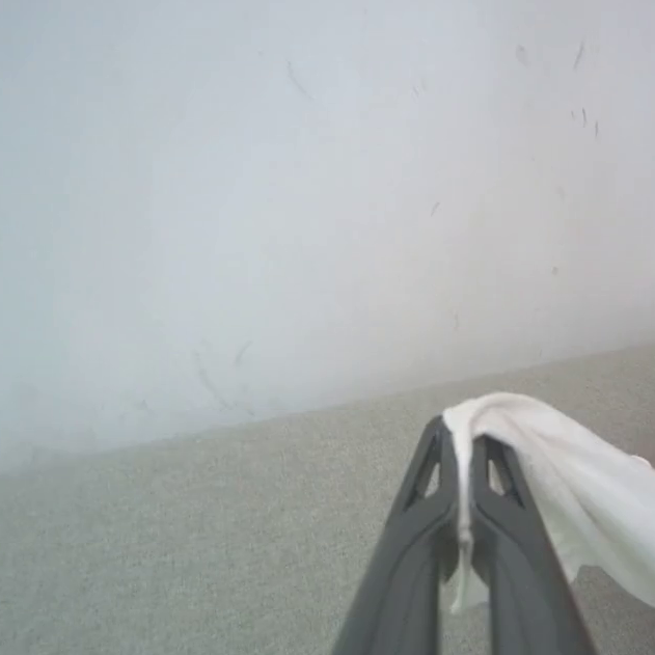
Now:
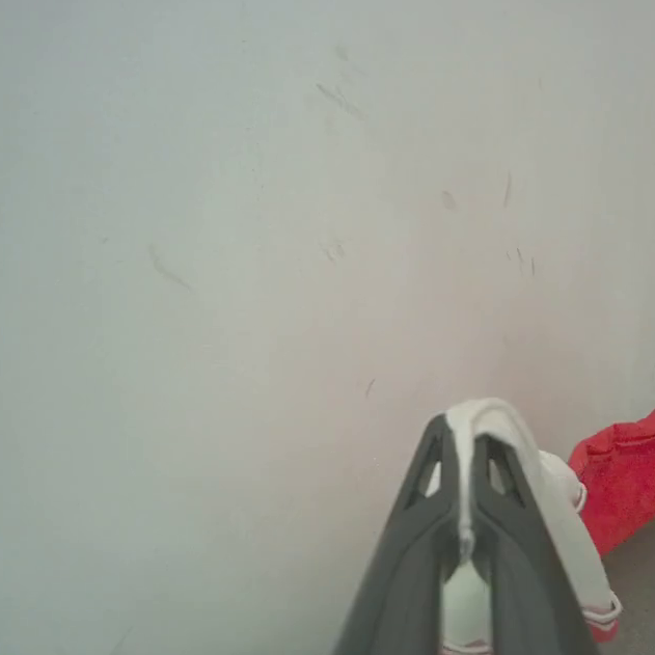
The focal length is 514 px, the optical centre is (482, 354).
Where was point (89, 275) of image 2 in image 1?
[258, 65]
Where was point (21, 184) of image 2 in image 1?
out of view
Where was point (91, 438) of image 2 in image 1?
[250, 184]
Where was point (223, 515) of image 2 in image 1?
[328, 265]
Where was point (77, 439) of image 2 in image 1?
[242, 182]
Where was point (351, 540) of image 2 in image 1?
[416, 316]
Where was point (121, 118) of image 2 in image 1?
out of view
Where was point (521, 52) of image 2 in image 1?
out of view
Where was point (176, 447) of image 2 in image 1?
[302, 205]
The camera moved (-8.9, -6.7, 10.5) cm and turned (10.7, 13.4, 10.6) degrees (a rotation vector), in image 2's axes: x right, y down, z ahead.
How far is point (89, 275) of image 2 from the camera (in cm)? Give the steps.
In image 1: (258, 65)
Lens distortion: too large to triangulate
Depth by eye ≈ 26.2 cm
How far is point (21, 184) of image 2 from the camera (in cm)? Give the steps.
In image 1: out of view, so can't triangulate
Depth by eye ≈ 23.4 cm
